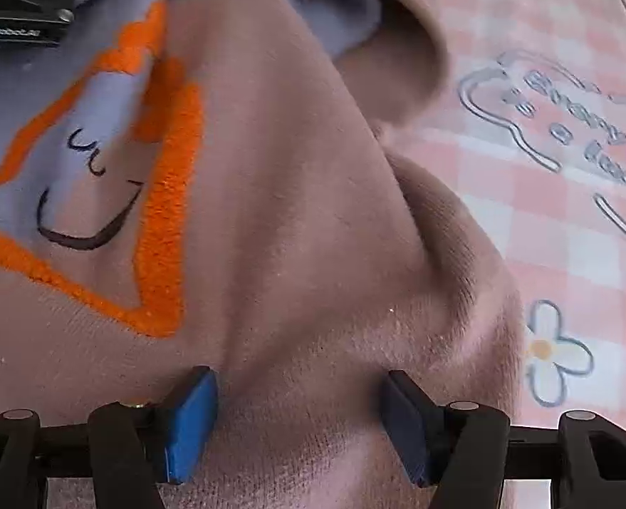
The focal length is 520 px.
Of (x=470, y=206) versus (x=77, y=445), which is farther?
(x=470, y=206)

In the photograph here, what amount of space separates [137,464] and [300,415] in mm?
65

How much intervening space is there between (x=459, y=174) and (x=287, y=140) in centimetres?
8.3

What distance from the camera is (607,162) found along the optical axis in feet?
0.775

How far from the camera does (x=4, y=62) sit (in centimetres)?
22.8

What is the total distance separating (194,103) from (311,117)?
0.048 meters

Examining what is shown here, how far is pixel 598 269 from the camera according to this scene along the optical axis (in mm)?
201

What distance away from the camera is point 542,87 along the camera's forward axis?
265mm

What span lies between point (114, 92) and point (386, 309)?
147 millimetres

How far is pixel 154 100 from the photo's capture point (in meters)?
0.212

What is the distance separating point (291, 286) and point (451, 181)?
105 millimetres

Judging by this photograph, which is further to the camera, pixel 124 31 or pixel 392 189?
pixel 124 31

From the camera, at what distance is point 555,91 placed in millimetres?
265

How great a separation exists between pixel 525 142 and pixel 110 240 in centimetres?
19.1

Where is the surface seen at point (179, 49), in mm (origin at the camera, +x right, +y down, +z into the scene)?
(-59, -91, 220)

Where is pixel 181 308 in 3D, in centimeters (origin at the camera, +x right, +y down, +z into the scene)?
(-4.0, 1.6, 15.9)

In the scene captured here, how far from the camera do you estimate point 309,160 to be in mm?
176

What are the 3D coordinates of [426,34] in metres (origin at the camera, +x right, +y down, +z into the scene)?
(0.056, -0.107, 0.241)

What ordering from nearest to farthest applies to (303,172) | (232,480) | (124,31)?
(232,480)
(303,172)
(124,31)

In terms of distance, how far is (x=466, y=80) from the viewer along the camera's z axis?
264 mm

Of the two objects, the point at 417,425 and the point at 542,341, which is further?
the point at 542,341

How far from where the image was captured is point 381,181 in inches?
6.58

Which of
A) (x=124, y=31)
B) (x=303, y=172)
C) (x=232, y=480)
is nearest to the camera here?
(x=232, y=480)
